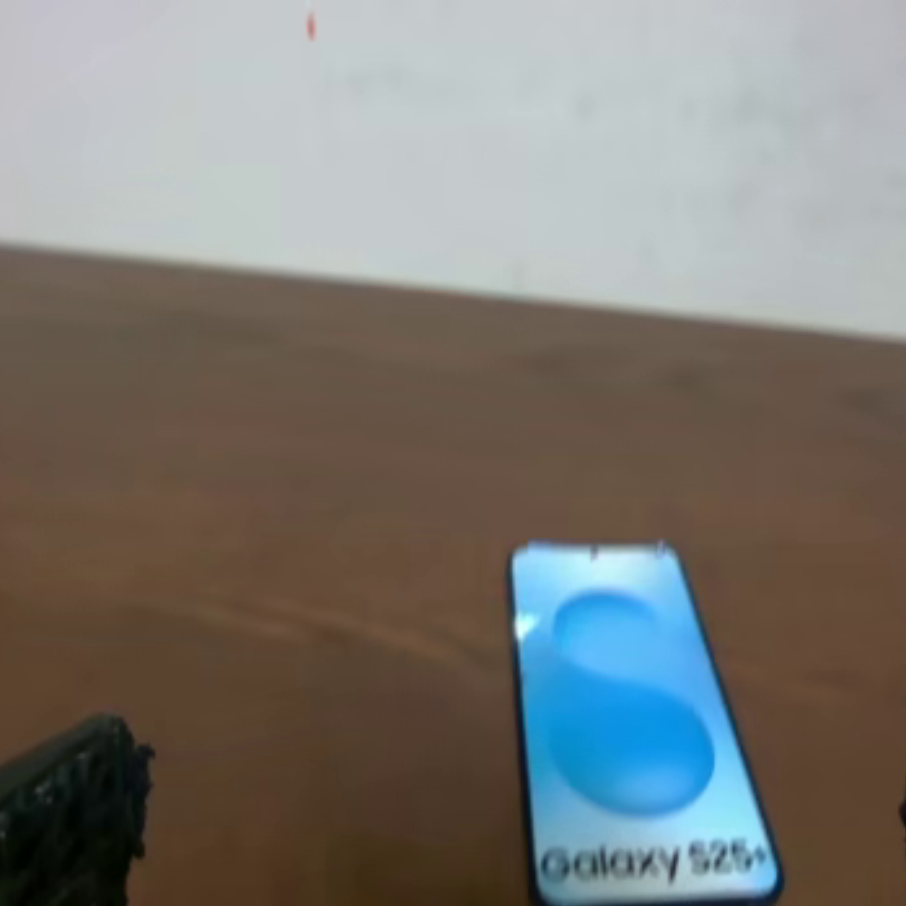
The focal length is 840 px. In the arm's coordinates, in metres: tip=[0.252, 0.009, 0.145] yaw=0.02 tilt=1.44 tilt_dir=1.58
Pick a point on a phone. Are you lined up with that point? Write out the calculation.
Phone: pixel (651, 842)
Going straight down, the gripper lands: below the picture
Offset right in the picture ≈ 0.049 m
Offset up in the picture ≈ 0.089 m
Picture right, in the arm's axes = (cos(yaw), sin(yaw)) = (cos(0.02), sin(0.02)) = (1.000, 0.020)
Picture up, in the arm's axes = (-sin(yaw), cos(yaw)) = (-0.020, 1.000)
Move = offset right × picture right + offset up × picture up = 0.049 × (1.000, 0.020) + 0.089 × (-0.020, 1.000) = (0.047, 0.090) m
Target = tip + move = (0.252, 0.009) + (0.047, 0.090) = (0.299, 0.099) m
Distance to move = √(0.047² + 0.090²) = 0.102 m
Lined up (within 0.02 m)? 0.102 ≥ 0.02, so no
